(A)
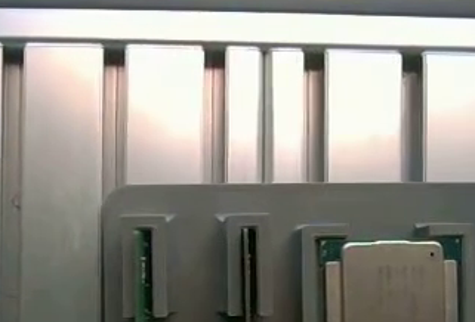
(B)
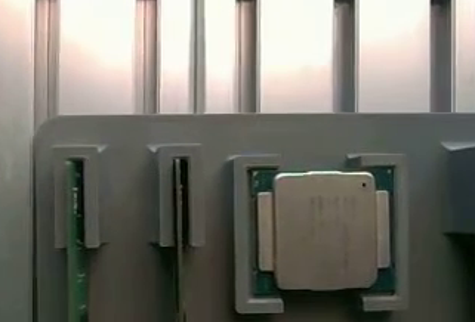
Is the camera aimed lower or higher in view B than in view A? lower
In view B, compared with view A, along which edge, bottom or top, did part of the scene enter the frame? bottom
